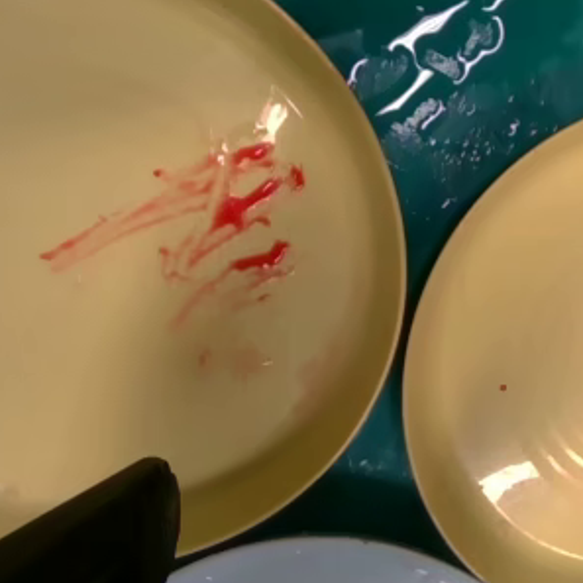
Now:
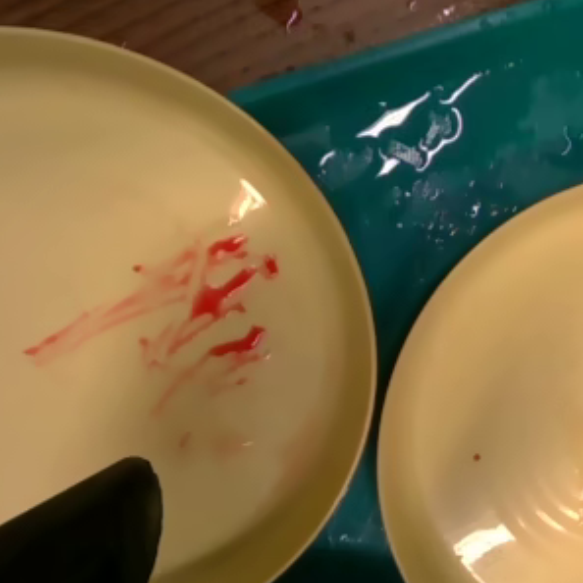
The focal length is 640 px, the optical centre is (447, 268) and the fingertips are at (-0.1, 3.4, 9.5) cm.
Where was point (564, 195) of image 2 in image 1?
out of view
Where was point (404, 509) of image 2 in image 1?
[428, 439]
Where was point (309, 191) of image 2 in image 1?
[343, 97]
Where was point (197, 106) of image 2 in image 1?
out of view
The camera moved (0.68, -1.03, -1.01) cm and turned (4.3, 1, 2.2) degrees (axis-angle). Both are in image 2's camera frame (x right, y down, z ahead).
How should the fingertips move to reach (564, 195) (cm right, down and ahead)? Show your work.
In image 1: out of view, so can't triangulate
Estimated depth ≈ 20.5 cm
Right of the camera = (x - centre x) * depth / focal length = (564 - 447) * 20.5 / 640 = 3.7 cm
Down from the camera = (y - centre y) * depth / focal length = (195 - 268) * 20.5 / 640 = -2.3 cm
From the fingertips = (right, down, depth) - fingertips = (3.7, -2.3, 20.5) - (-0.1, 3.4, 9.5) = (3.8, -5.7, 11.0) cm
Would closing now pinch that exact spot? no
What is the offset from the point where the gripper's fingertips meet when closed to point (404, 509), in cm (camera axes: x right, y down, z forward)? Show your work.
In image 1: (428, 439)
Lens distortion: small
Without the rotation = (428, 439) rotated by (-4.3, -1, -2.2) degrees = (424, 493)
Disparity in x = 424 - 404 = 20 px
Pixels from centre = 424 - 447 = -23 px
Depth = (focal length * move right - pixels from centre * move ahead) / disparity = (640 * 0.68 - (-23) * (-1.01)) / 20 = (435.2 - 23.23) / 20 = 411.97 / 20 = 20.6 cm
Right of the camera = (x - centre x) * depth / focal length = (404 - 447) * 20.6 / 640 = -1.4 cm
Down from the camera = (y - centre y) * depth / focal length = (509 - 268) * 20.6 / 640 = 7.8 cm
From the fingertips = (right, down, depth) - fingertips = (-1.4, 7.8, 20.6) - (-0.1, 3.4, 9.5) = (-1.3, 4.4, 11.1) cm
Would closing now pinch that exact spot? no
